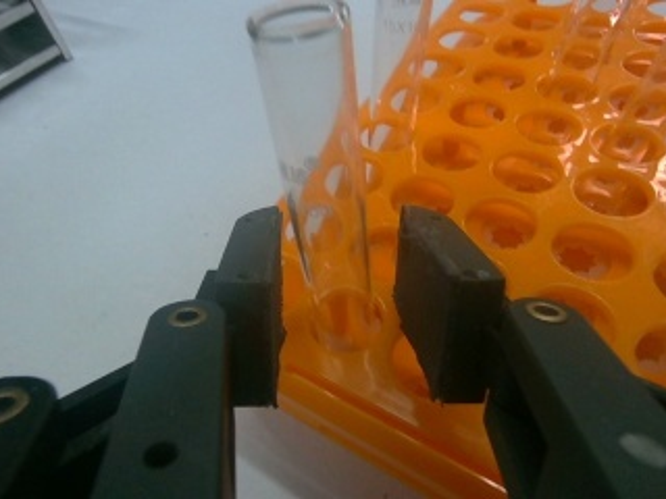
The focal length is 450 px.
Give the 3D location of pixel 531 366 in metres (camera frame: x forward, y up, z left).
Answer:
(0.064, -0.016, -0.027)

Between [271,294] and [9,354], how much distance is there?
0.151 meters

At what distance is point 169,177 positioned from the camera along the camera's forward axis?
0.224 meters

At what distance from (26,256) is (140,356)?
0.588ft

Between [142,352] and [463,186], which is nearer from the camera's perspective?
[142,352]

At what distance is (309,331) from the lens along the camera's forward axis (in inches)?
4.23

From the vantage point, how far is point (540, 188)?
0.134m

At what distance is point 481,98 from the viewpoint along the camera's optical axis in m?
0.158

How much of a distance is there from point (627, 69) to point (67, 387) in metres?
0.229

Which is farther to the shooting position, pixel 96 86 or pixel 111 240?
pixel 96 86

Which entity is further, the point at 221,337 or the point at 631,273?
the point at 631,273

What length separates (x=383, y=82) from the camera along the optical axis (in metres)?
0.171

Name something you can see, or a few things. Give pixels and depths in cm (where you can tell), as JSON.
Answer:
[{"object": "rack", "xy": [596, 188], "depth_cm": 13.0}, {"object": "clear glass tube", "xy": [319, 156]}]

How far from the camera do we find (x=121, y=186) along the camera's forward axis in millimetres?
223

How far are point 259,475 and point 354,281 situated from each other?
7.3 cm

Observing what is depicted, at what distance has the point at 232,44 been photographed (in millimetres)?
305

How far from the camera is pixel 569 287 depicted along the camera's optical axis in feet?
0.357

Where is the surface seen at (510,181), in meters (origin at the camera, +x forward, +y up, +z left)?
(0.136, 0.020, -0.052)
